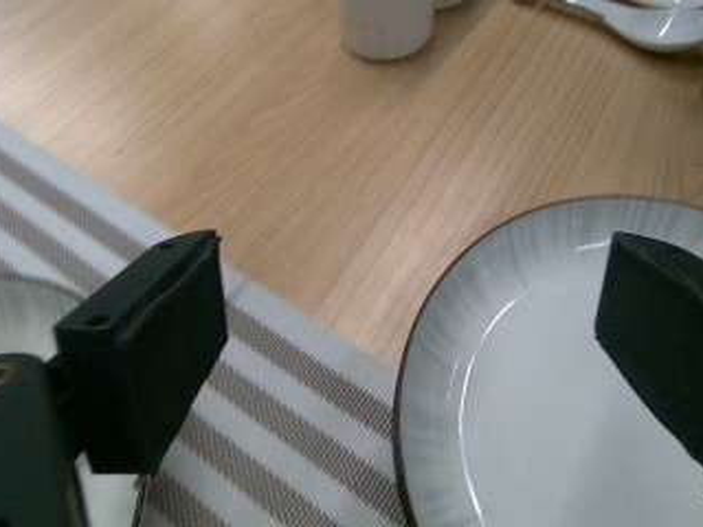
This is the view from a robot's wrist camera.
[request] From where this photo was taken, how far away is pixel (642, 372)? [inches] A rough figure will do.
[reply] About 3 in.
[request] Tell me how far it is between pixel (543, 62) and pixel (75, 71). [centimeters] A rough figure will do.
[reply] I get 31 cm.
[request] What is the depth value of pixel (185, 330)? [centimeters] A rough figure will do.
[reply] Close to 9 cm.
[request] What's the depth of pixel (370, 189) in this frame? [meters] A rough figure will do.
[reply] I'd say 0.25 m.
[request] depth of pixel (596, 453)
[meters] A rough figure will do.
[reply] It's roughly 0.16 m from the lens.
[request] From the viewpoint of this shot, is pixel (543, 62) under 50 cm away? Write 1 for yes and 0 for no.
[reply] 1
